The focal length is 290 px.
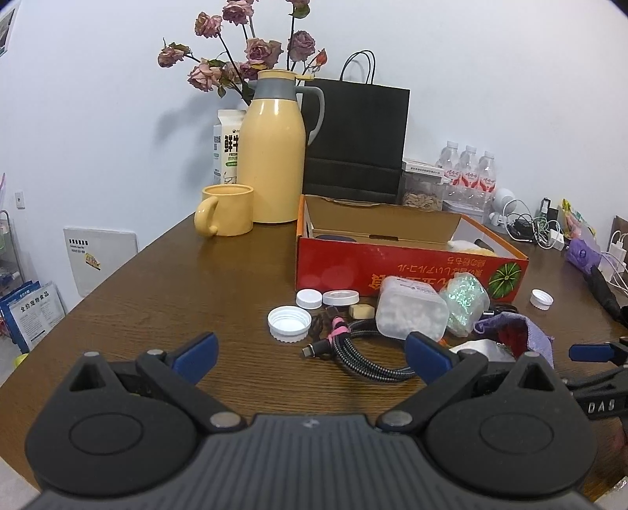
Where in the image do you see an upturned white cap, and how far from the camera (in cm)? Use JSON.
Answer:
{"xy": [288, 323], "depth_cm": 26.9}

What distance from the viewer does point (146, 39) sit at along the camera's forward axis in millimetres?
615

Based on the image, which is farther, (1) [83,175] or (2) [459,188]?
(1) [83,175]

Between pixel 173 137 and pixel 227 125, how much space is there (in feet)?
1.002

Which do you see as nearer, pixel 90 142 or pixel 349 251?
pixel 349 251

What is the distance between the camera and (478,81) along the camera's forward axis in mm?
630

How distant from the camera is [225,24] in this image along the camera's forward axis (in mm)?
607

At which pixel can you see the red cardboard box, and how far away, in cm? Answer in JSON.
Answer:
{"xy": [392, 267], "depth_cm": 33.1}

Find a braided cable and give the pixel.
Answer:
[364,353]

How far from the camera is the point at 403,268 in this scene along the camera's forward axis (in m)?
0.332

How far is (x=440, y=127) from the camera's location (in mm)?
707

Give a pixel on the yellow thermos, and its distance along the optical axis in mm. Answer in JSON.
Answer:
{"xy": [272, 156], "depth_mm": 525}

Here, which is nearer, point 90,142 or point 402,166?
point 402,166

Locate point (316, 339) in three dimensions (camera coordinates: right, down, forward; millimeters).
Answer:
(5, 73, 272)

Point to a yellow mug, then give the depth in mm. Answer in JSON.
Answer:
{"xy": [227, 209], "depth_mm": 481}

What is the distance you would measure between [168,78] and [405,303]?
89.5 centimetres

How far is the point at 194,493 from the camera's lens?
35mm

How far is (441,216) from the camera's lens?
1.762 ft

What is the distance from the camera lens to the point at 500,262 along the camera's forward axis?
331 mm

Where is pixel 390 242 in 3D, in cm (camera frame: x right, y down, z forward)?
(14.9, -3.7, 54.4)

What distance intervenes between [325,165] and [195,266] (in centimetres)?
41.9

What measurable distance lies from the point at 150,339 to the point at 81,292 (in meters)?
1.165

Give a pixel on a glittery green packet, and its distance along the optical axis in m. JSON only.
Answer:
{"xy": [466, 304], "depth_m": 0.274}
